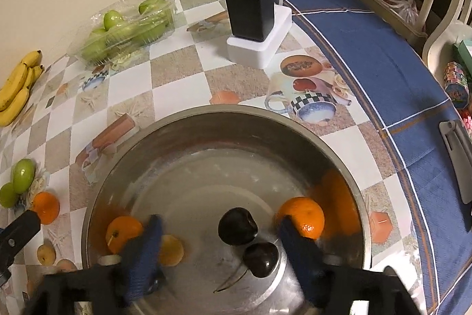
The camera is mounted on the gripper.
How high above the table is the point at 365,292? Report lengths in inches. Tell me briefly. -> Its height is 4 inches.
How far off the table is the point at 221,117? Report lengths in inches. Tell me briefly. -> It's 1 inch up.
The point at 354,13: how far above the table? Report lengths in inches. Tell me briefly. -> Its height is 0 inches.
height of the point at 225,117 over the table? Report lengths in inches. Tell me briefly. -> It's 1 inch up.
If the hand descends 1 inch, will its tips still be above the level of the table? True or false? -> true
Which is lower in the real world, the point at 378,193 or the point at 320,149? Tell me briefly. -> The point at 378,193 is lower.
